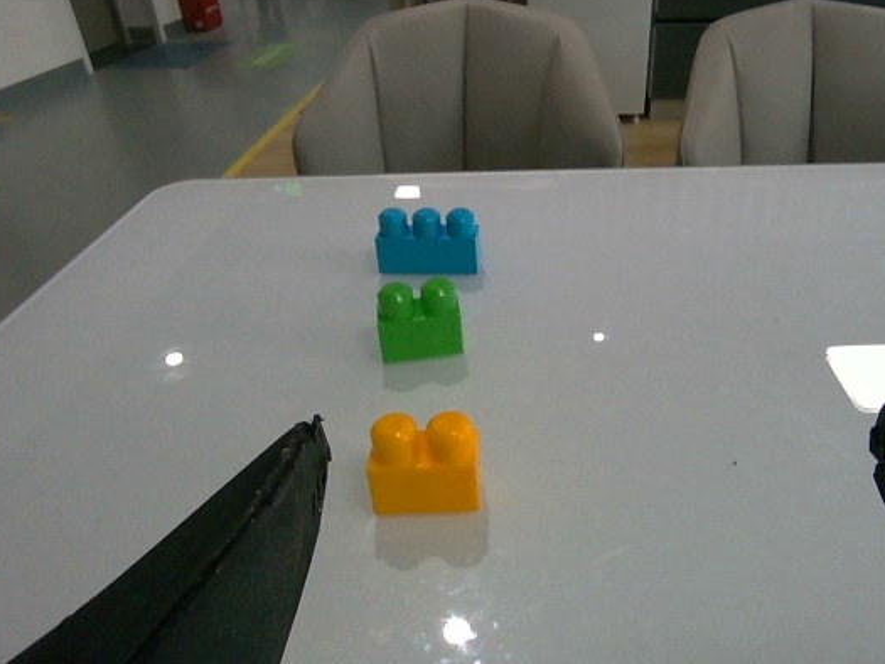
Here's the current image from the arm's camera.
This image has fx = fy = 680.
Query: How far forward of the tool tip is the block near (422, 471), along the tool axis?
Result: roughly 0.194 meters
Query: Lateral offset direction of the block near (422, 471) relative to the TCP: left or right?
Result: left
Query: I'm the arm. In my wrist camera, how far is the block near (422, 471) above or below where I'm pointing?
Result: 0.219 meters down
